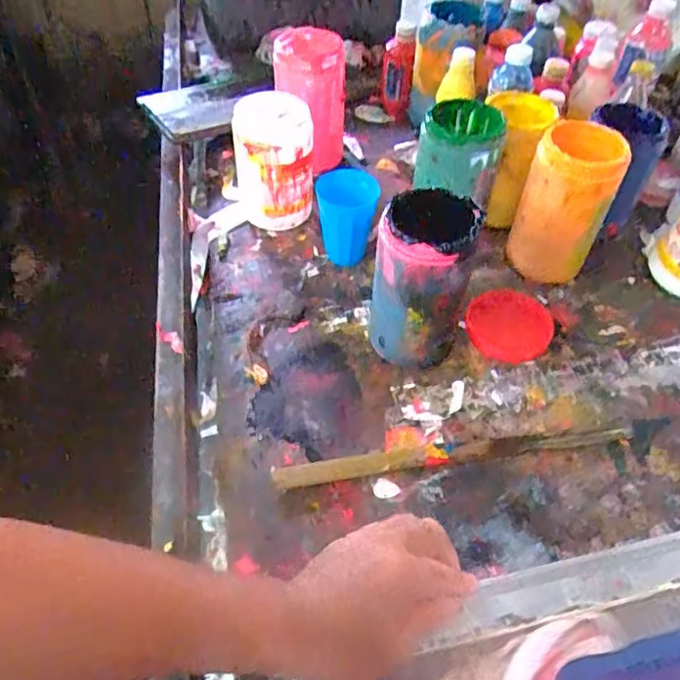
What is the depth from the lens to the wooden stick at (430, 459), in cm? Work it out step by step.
Opposite edges: (270, 479), (631, 428)
True span parallel to the image plane ≈ 34.5 cm
Span in pixels = √((631 − 270)² + (479 − 428)²) = 365 px
Focal length ≈ 570 px
Distance = focal length × true span ÷ span in pixels = 570 × 34.5 ÷ 365 = 53.9 cm
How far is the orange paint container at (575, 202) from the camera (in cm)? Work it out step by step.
Opposite edges: (597, 123), (527, 279)
True span parallel to the image plane ≈ 19.8 cm
Span in pixels = √((597 − 527)² + (279 − 123)²) = 171 px
Distance = focal length × true span ÷ span in pixels = 570 × 19.8 ÷ 171 = 66.0 cm
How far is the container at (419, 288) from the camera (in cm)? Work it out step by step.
Opposite edges: (438, 188), (397, 365)
True span parallel to the image plane ≈ 18.0 cm
Span in pixels = √((438 − 397)² + (365 − 188)²) = 182 px
Distance = focal length × true span ÷ span in pixels = 570 × 18.0 ÷ 182 = 56.4 cm
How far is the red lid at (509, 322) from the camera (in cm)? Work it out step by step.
Opposite edges: (465, 326), (554, 326)
True span parallel to the image plane ≈ 10.1 cm
Span in pixels = 554 − 465 = 89 px
Distance = focal length × true span ÷ span in pixels = 570 × 10.1 ÷ 89 = 64.7 cm
